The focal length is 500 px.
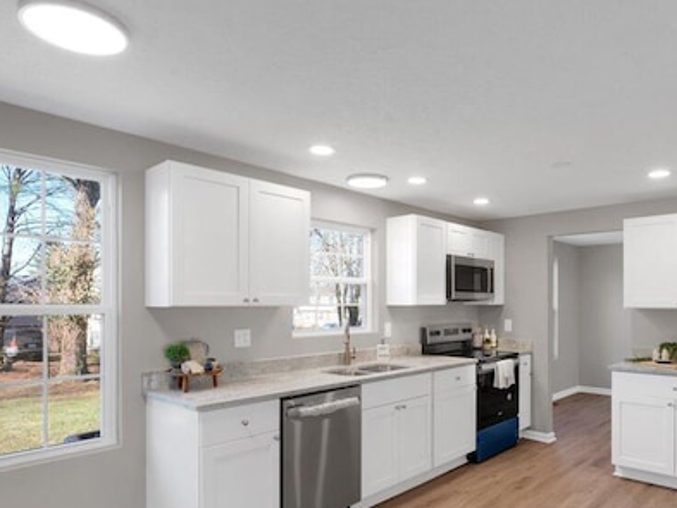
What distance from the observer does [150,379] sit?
304 centimetres

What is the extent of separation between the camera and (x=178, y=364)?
3070 millimetres

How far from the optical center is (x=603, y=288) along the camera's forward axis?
6914mm

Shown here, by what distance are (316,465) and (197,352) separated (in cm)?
102

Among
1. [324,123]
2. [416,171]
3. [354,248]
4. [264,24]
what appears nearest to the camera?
[264,24]

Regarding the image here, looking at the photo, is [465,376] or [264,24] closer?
[264,24]

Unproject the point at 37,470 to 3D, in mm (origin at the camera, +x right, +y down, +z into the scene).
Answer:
(-1499, 1105, 2667)

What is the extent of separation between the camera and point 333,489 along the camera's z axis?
3.07 m

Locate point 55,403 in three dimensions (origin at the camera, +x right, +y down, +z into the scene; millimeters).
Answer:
(-1478, 809, 2826)

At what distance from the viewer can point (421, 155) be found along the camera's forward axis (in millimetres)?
3262

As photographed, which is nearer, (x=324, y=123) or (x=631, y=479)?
(x=324, y=123)

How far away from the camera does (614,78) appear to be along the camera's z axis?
6.70 ft

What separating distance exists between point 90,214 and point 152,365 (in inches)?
36.4

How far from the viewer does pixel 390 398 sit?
3.52 meters

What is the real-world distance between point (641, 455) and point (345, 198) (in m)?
3.17

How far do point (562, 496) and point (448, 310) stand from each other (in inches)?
85.8

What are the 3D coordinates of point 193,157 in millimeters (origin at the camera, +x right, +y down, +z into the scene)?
(-892, -596, 3396)

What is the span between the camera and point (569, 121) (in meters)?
2.54

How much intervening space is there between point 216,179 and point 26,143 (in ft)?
2.96

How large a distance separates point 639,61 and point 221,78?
1.72 m

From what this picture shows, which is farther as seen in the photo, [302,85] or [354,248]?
[354,248]

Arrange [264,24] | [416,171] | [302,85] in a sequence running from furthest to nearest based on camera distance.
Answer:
[416,171]
[302,85]
[264,24]

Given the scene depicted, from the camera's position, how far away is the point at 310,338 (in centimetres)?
390
